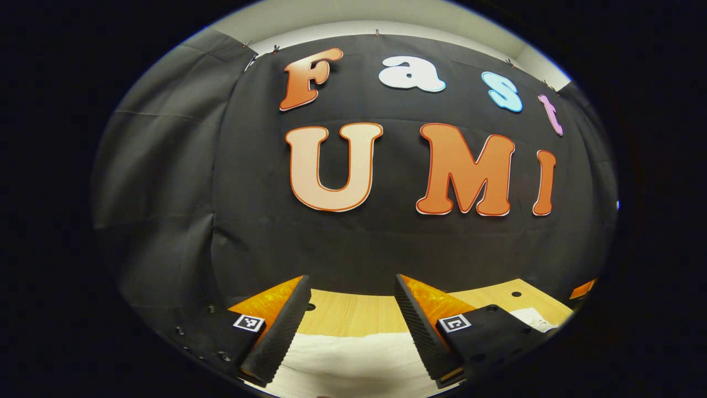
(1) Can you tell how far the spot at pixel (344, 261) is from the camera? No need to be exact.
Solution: 23 inches
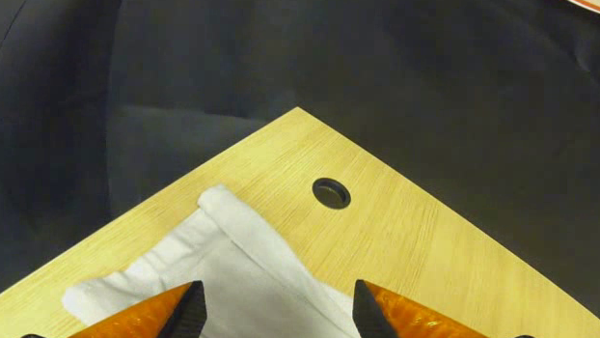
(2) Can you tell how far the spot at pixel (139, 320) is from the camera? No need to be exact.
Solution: 4 inches
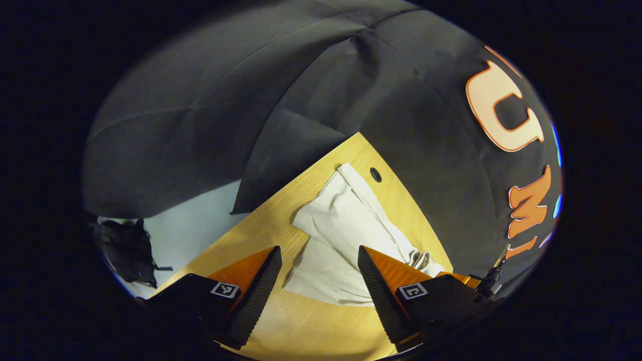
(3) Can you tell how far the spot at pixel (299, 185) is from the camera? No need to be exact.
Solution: 12 inches
